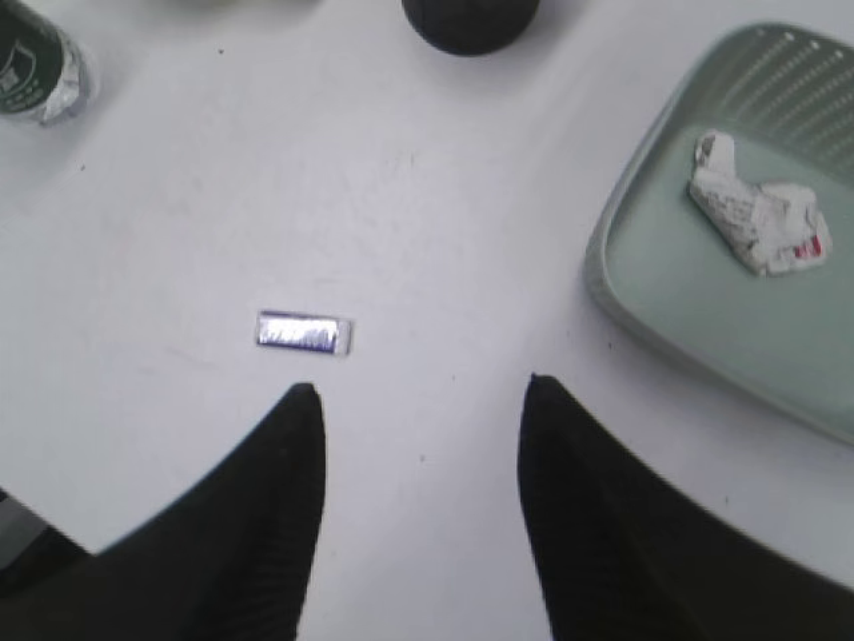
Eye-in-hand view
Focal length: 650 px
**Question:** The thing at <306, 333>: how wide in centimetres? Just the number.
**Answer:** 1.9

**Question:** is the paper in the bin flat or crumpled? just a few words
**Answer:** it's crumpled up

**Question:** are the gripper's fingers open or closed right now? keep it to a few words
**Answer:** open, fingers apart

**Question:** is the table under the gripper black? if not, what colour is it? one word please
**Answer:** white

